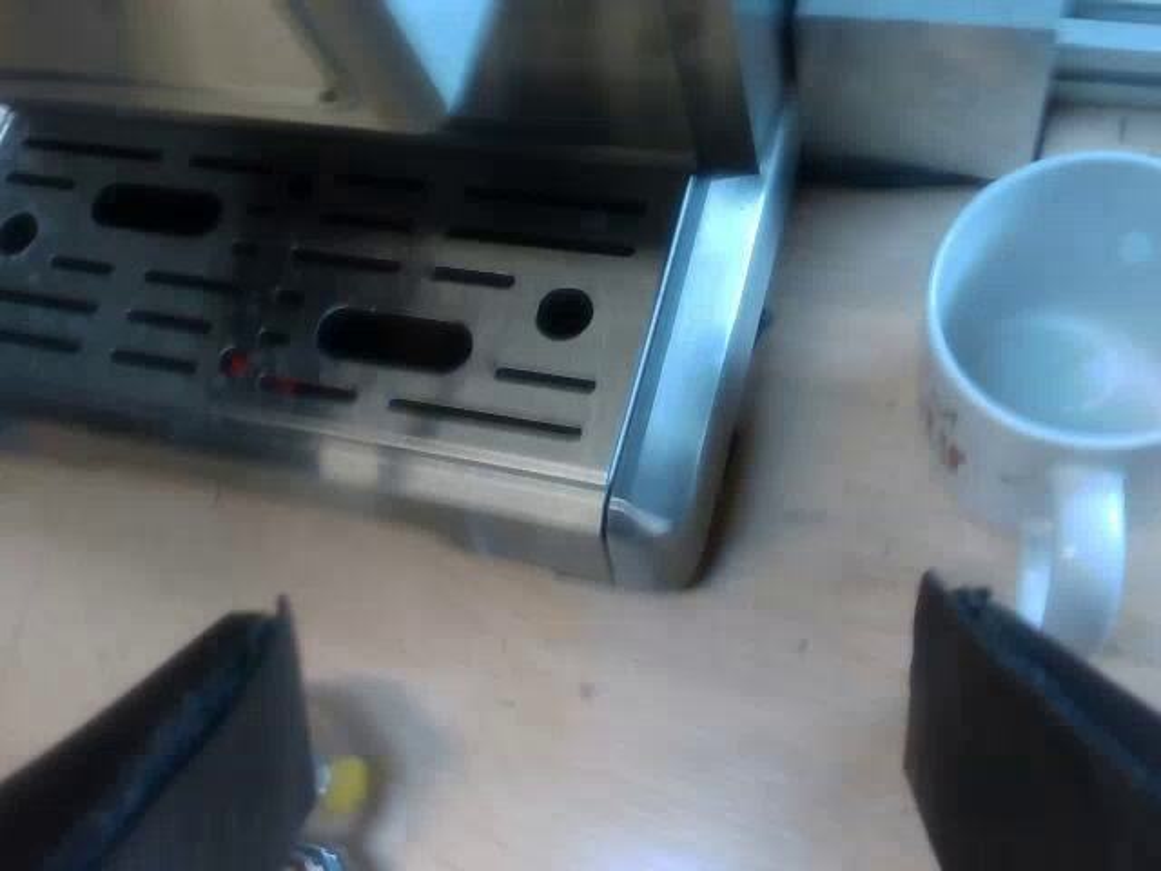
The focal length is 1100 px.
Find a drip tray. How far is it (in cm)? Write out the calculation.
Pixel: (429, 331)
Opposite edges: (337, 486), (372, 138)
Size in pixels = √((372 - 337)² + (486 - 138)²) = 350 px
True size ≈ 12.7 cm
Depth = focal length × true size / size in pixels = 1100 × 12.7 / 350 = 39.9 cm
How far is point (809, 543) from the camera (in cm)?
36.8
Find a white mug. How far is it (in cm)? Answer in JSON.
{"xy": [1042, 334], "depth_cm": 36.6}
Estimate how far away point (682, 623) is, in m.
0.37
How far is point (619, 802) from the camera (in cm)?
35.6
